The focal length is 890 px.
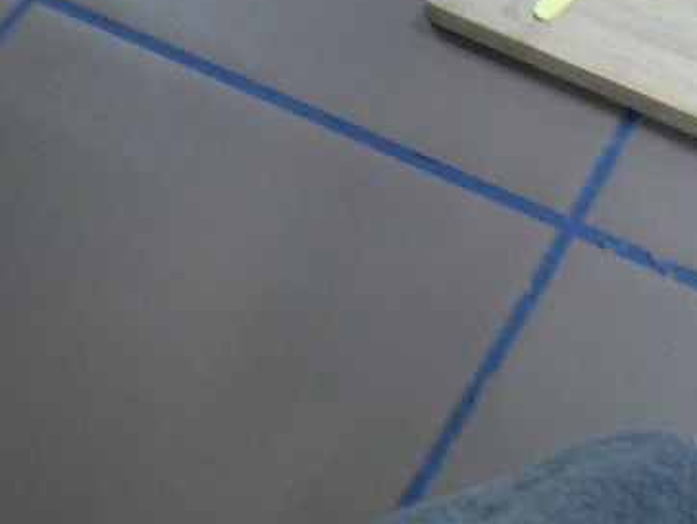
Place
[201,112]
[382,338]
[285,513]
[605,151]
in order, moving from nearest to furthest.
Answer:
[285,513]
[382,338]
[605,151]
[201,112]

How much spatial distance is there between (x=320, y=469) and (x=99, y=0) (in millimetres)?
361

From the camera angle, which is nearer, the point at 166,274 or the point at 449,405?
the point at 449,405

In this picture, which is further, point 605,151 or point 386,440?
point 605,151

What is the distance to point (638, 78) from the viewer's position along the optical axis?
51.6cm

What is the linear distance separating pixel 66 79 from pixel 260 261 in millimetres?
193

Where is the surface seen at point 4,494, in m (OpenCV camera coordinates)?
(-0.182, 0.123, 0.476)

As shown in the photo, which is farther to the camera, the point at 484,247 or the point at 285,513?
the point at 484,247

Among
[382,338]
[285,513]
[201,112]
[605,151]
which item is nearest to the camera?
[285,513]

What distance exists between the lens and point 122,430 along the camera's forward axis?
482mm

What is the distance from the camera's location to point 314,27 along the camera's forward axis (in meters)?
0.587

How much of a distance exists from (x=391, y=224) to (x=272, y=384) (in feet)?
0.376

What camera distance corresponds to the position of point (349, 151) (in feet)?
1.773

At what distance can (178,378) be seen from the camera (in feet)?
1.610

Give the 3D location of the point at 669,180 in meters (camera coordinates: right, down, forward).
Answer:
(0.182, -0.046, 0.500)

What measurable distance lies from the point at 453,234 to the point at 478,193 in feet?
0.099

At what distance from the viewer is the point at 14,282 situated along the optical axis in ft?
1.753

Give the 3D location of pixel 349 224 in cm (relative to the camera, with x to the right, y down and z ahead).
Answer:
(0.1, -2.1, 51.8)

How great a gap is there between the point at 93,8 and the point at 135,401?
283 mm

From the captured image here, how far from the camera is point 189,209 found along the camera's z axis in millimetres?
539

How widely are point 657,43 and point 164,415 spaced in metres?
0.353

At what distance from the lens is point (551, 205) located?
50.4 centimetres

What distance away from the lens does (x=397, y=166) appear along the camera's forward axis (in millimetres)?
531
